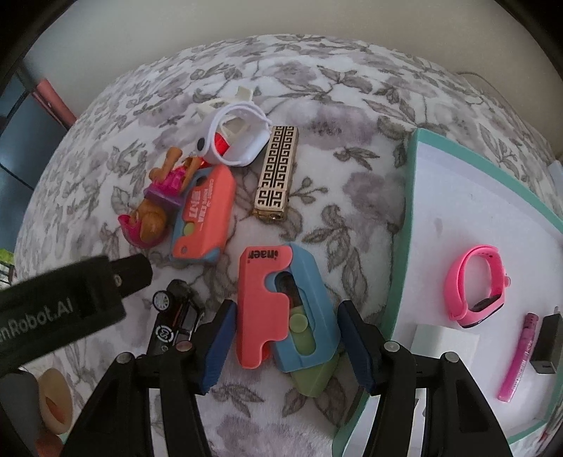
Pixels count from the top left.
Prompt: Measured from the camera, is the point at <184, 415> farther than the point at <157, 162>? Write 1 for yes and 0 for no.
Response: 0

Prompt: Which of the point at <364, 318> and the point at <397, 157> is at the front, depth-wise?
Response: the point at <364, 318>

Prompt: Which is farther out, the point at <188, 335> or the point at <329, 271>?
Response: the point at <329, 271>

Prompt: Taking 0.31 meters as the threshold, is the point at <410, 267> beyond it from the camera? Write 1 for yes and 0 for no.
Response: 0

